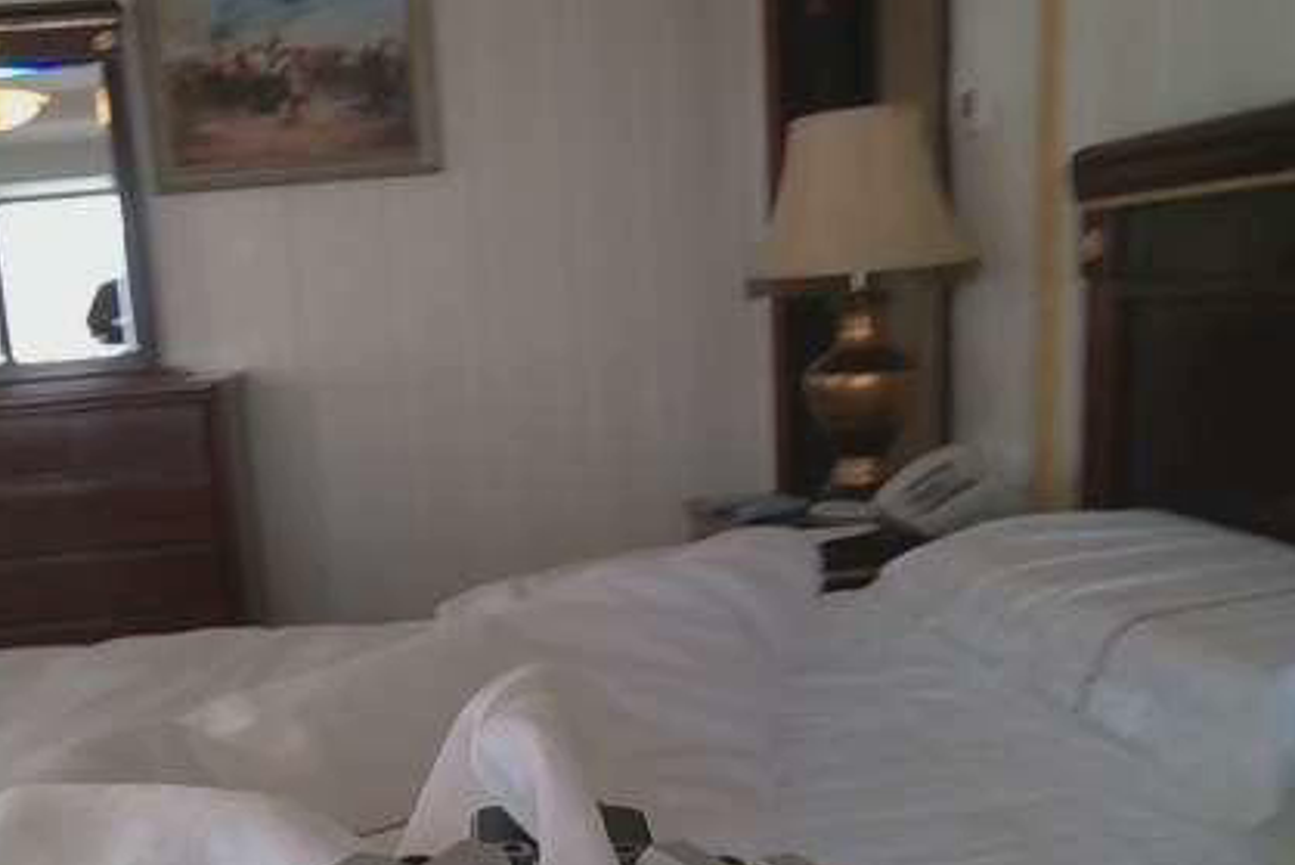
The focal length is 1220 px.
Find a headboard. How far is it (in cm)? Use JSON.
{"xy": [1290, 261], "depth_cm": 142.6}
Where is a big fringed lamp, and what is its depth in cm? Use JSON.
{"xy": [862, 212], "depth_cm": 214.0}
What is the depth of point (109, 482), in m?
3.026
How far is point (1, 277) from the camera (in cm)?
333.1
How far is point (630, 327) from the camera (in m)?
3.533
